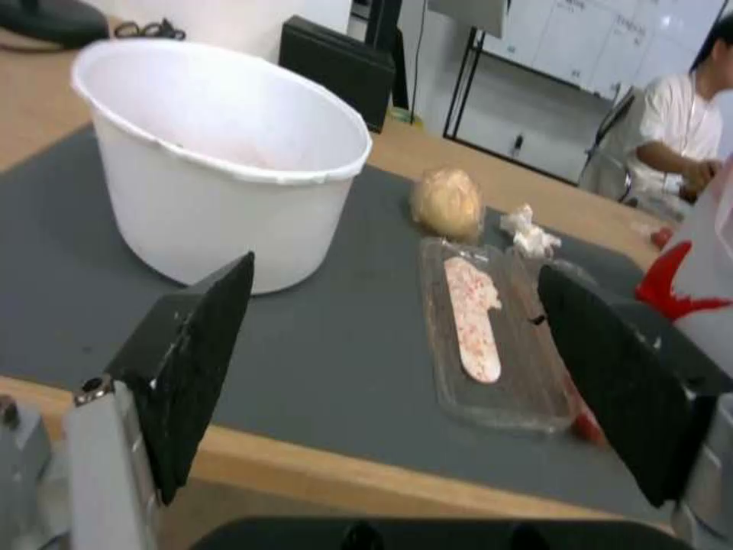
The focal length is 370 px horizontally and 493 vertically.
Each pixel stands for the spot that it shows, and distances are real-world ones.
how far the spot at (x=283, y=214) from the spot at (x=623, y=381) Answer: 0.207 meters.
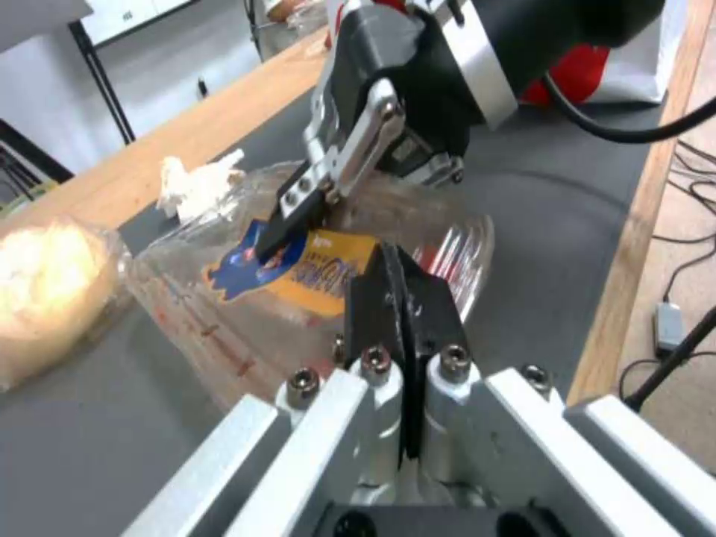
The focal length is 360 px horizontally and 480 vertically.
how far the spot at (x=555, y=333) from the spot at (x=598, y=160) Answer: 0.122 meters.
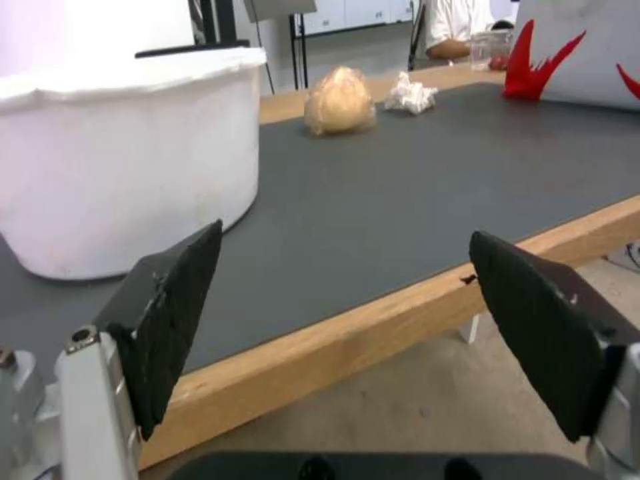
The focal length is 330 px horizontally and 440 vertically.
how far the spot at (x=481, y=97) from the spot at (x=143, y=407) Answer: 0.582 meters.
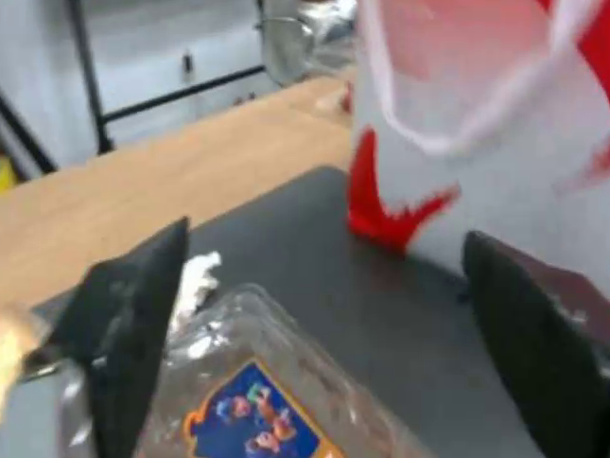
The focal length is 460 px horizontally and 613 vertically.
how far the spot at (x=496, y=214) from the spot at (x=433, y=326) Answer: 0.074 meters.
